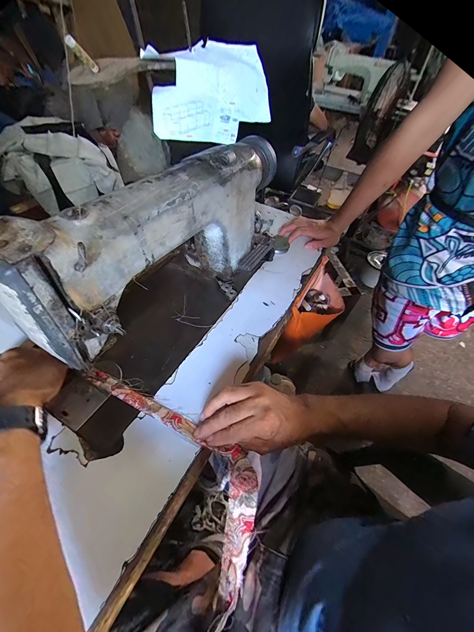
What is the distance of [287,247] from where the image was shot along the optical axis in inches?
24.05

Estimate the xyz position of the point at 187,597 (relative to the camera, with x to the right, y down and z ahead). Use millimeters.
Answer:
(-77, 436, 409)

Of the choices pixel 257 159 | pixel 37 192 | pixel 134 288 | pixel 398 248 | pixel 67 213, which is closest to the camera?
pixel 67 213

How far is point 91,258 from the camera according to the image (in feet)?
0.815

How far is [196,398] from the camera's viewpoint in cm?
38.1

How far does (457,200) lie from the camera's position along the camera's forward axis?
23.32 inches

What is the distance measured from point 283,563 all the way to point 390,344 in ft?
2.038

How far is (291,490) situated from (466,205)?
0.691m

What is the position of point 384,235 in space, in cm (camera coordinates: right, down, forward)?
(114.0, -62.0, 203.8)

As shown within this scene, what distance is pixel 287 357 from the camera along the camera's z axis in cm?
129.1

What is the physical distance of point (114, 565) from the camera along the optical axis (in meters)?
0.261

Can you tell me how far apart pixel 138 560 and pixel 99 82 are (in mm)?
757

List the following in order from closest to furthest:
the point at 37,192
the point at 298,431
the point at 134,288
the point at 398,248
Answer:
the point at 298,431
the point at 134,288
the point at 398,248
the point at 37,192

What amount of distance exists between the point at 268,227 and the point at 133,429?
0.503m

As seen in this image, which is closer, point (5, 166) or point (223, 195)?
point (223, 195)

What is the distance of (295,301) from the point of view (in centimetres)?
52.9

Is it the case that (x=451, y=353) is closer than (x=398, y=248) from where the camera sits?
No

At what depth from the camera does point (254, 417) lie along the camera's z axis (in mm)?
318

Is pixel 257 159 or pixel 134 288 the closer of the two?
pixel 257 159

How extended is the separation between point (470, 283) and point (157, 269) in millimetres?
735

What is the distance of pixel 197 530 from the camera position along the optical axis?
2.852 feet

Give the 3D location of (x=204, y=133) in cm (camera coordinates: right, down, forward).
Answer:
(-7.5, -41.9, 60.5)

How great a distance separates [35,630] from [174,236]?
353 millimetres
